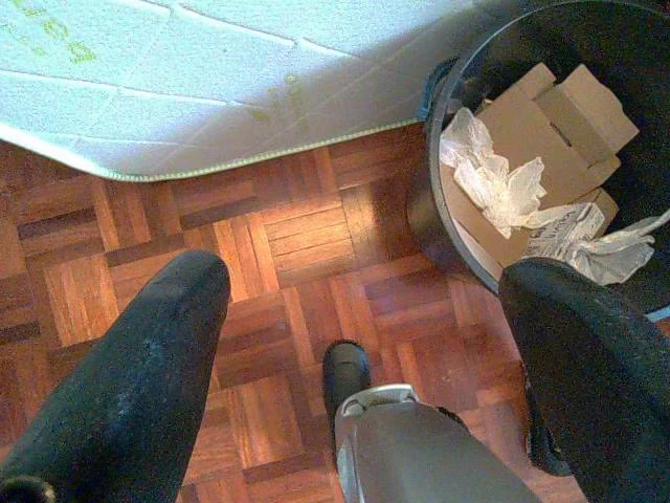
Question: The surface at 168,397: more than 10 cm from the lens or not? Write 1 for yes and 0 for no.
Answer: 0

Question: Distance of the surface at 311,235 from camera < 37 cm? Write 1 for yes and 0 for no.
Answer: 0

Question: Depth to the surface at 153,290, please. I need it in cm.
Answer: 7.5 cm

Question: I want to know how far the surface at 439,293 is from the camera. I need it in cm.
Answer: 63.9 cm

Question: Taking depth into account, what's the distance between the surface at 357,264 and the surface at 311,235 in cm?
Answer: 8.2 cm

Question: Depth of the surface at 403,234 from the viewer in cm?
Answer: 64.0 cm

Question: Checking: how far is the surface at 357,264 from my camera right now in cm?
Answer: 64.1 cm

